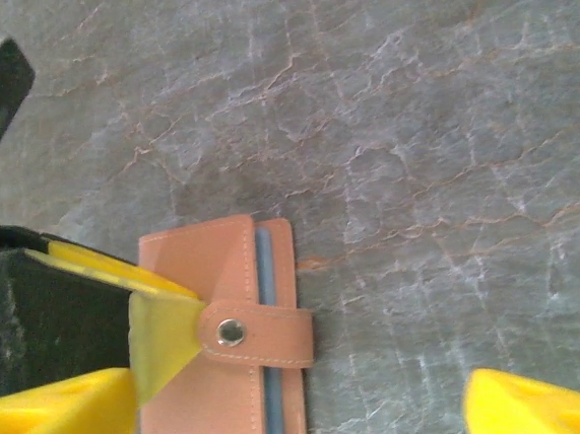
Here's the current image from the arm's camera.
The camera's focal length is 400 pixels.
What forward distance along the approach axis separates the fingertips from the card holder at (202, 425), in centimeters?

4.7

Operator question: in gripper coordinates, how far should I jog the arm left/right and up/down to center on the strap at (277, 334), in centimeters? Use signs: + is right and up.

-0.9, -2.5

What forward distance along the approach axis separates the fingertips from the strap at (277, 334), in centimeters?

5.1

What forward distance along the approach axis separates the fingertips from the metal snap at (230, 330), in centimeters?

4.6

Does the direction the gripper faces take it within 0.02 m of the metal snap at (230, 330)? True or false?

false

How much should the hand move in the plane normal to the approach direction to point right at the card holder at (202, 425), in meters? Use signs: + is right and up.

-0.042, -0.071

